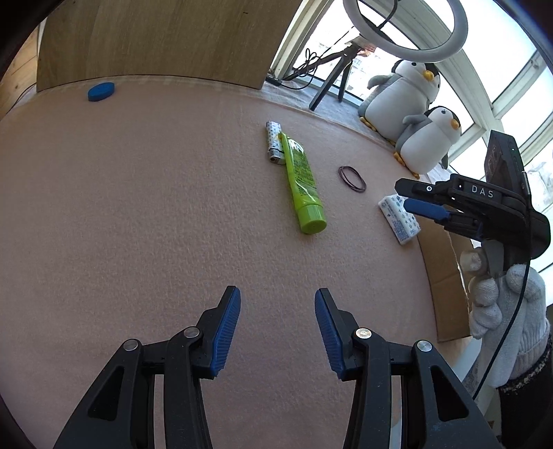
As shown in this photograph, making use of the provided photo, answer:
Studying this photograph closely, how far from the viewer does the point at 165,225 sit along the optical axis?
0.168 metres

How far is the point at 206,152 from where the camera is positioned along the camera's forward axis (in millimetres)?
222

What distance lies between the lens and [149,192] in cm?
17.3

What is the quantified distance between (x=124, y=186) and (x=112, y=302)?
110 mm

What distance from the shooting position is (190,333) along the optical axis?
73 mm

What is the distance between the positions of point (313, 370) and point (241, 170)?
0.216m

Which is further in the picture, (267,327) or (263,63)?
(263,63)

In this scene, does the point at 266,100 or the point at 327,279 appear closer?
the point at 327,279

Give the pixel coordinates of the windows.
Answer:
(512, 86)

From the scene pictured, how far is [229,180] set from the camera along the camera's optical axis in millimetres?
216

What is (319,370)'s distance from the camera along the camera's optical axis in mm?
161

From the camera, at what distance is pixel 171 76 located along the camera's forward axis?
10.85 inches

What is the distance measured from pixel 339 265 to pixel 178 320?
16.9 centimetres

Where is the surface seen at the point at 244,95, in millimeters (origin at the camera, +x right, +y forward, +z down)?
(-60, 316, -249)

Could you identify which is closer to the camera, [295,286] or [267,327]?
[267,327]

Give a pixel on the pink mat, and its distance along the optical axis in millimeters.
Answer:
(155,207), 170 millimeters

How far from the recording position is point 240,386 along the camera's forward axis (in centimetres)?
13.2

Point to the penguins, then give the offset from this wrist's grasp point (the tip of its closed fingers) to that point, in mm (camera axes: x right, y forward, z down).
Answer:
(411, 104), offset (346, 260, -376)

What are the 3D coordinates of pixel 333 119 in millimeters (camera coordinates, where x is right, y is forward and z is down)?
(122, 408, -257)

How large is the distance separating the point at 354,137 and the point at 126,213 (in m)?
0.431
